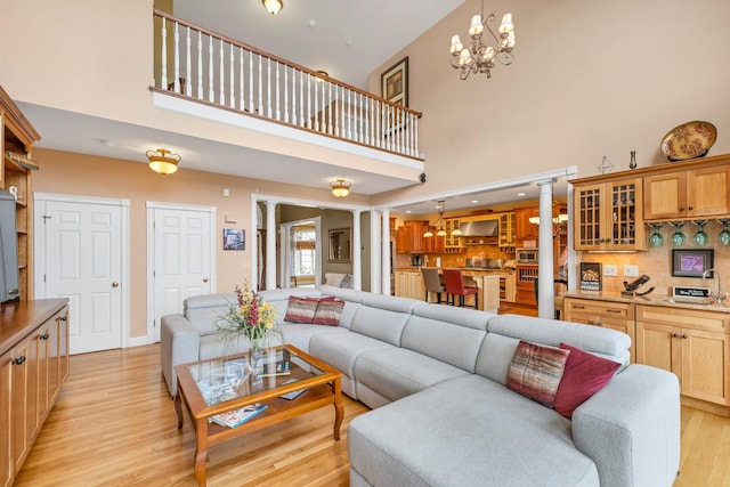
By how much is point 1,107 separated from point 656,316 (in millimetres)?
5399

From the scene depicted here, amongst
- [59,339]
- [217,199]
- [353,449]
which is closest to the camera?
[353,449]

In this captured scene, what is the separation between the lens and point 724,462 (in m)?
2.01

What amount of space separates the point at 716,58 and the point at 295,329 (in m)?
4.84

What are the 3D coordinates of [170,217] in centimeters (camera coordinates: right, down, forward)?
(-291, -39, 484)

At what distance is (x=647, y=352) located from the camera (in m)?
2.87

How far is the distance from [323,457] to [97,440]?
161 cm

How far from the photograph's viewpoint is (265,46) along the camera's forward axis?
6.10m

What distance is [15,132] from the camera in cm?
255

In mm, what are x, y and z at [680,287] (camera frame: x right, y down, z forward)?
(2934, 414, 3006)

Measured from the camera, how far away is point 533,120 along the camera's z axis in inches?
169

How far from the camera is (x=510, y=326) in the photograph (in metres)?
2.34

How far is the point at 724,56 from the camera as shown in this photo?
2902 millimetres

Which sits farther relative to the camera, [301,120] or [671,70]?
[301,120]

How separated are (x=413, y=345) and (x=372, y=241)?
444cm

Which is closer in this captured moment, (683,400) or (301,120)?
(683,400)

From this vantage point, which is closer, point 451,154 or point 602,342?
point 602,342

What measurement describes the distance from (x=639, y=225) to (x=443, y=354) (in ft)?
7.91

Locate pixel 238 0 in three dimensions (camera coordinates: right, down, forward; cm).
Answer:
(-192, -370, 492)

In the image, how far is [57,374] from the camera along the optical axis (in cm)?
258

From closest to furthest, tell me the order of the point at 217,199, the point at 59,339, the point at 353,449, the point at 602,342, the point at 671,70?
the point at 353,449 < the point at 602,342 < the point at 59,339 < the point at 671,70 < the point at 217,199

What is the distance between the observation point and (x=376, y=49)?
6383 mm

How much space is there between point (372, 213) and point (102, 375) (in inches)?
206
